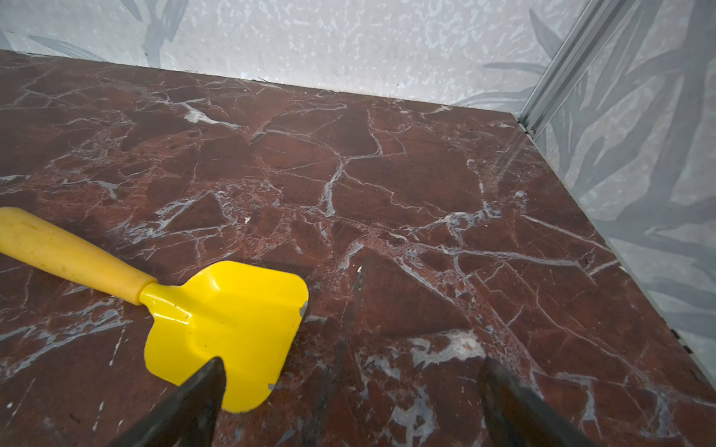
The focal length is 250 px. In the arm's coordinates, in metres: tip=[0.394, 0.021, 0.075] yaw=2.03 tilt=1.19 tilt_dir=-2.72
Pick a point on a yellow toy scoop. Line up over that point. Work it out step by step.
Yellow toy scoop: pixel (232, 315)
Where the gripper would land: (334, 401)
Error right in the picture ≈ -0.065 m
Error up in the picture ≈ 0.040 m
Picture right, in the arm's axes = (cos(yaw), sin(yaw)) = (cos(2.03), sin(2.03)) = (-0.443, 0.896)
Picture up, in the arm's axes = (-sin(yaw), cos(yaw)) = (-0.896, -0.443)
Move = error right × picture right + error up × picture up = -0.065 × (-0.443, 0.896) + 0.040 × (-0.896, -0.443) = (-0.007, -0.076) m
Target = tip + move = (0.394, 0.021) + (-0.007, -0.076) = (0.387, -0.055) m
Distance to move = √((-0.007)² + (-0.076)²) = 0.076 m
Lined up already (within 0.02 m)? 0.076 ≥ 0.02, so no
